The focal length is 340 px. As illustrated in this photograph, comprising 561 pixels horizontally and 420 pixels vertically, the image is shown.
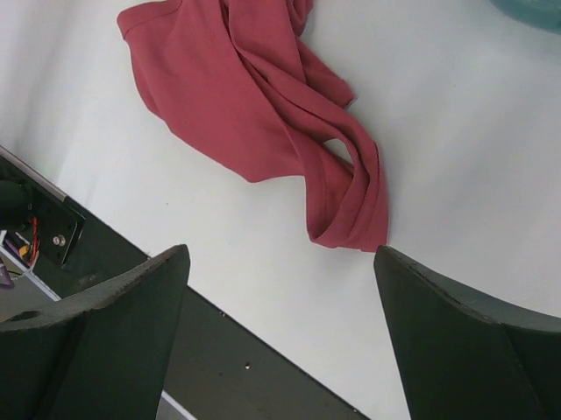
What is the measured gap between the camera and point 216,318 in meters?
0.357

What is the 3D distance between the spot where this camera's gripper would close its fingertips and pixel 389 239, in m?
0.173

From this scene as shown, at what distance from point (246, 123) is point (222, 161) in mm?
46

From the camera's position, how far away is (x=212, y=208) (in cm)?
35.4

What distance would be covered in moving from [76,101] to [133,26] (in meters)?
0.145

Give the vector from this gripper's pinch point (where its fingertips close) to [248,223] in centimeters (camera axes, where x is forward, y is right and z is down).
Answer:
(19.1, -3.4, -0.6)

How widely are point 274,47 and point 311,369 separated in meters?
0.292

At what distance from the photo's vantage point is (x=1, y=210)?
15.48 inches

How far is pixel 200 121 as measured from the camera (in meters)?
0.318

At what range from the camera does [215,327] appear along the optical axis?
35.8cm

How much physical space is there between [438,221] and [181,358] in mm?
298

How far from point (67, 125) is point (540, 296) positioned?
522 millimetres

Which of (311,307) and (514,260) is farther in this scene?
(311,307)

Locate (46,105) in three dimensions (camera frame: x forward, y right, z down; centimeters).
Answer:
(43.1, -30.4, -13.6)

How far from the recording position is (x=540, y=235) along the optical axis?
0.845ft

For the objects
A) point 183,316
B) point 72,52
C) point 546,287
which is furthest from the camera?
point 72,52

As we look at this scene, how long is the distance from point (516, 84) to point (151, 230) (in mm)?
369

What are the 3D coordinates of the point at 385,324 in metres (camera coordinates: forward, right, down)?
(0.300, 0.089, 0.099)

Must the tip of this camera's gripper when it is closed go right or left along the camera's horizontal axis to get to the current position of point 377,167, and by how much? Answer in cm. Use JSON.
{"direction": "right", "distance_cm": 7.6}

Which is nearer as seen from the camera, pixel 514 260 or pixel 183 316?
pixel 514 260

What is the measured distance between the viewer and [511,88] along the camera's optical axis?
26.1cm

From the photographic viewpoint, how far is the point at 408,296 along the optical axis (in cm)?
11.1

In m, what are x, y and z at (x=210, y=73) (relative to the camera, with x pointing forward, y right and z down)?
(0.303, -0.065, -0.124)

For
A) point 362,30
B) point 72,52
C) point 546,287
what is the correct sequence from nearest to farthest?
point 546,287 → point 362,30 → point 72,52

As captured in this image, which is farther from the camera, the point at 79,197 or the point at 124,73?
the point at 79,197

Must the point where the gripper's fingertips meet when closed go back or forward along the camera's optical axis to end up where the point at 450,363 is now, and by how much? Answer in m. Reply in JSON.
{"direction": "back", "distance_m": 0.067}

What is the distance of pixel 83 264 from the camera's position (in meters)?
0.416
